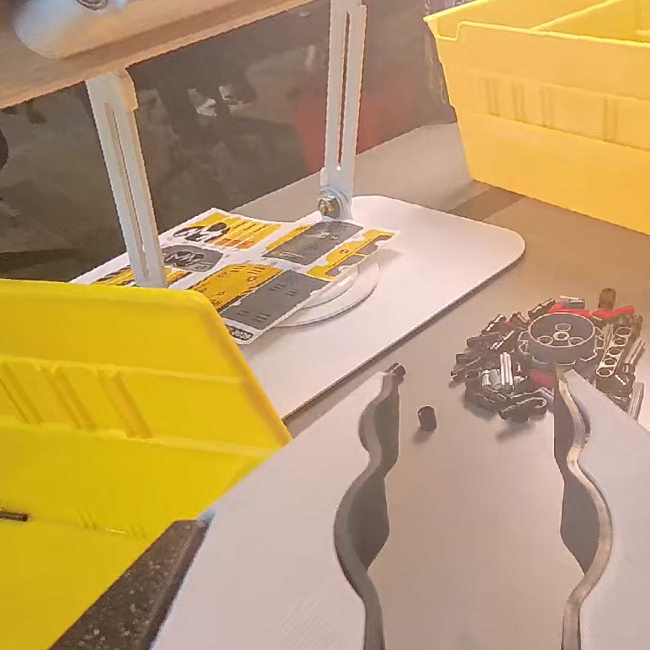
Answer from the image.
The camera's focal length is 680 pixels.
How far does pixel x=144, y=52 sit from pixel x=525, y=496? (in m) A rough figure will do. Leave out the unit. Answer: 0.2
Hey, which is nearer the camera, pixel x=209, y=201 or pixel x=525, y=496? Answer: pixel x=525, y=496
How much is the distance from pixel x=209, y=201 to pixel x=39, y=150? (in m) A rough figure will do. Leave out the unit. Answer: 1.3
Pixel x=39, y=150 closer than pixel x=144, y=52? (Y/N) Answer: N
